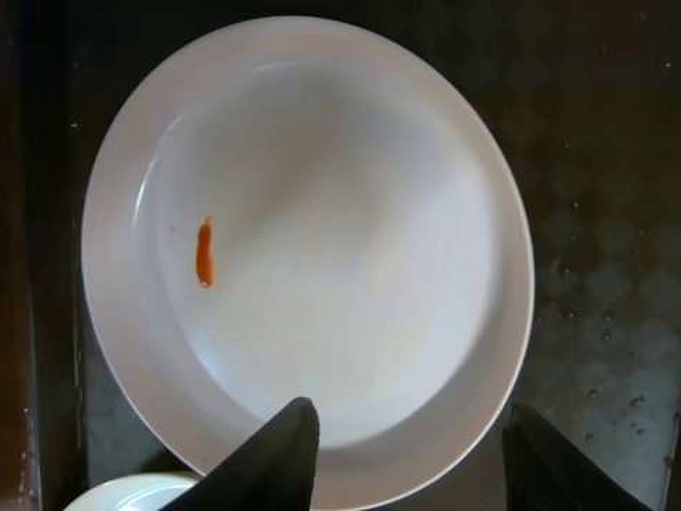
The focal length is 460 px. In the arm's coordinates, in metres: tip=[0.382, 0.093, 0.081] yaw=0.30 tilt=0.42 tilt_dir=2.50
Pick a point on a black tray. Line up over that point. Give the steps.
Black tray: at (640, 98)
Spot straight below the gripper: (464, 323)
Offset right in the picture ≈ 0.059 m
Offset up in the picture ≈ 0.082 m
Picture right, in the arm's axes = (cos(yaw), sin(yaw)) = (cos(0.30), sin(0.30)) = (0.955, 0.296)
Picture up, in the arm's axes = (-sin(yaw), cos(yaw)) = (-0.296, 0.955)
Move = offset right × picture right + offset up × picture up = 0.059 × (0.955, 0.296) + 0.082 × (-0.296, 0.955) = (0.032, 0.096) m
Target = tip + move = (0.382, 0.093) + (0.032, 0.096) = (0.414, 0.189) m
Distance to move = √(0.032² + 0.096²) = 0.101 m
Lined up to begin with (within 0.02 m)? 0.101 ≥ 0.02, so no
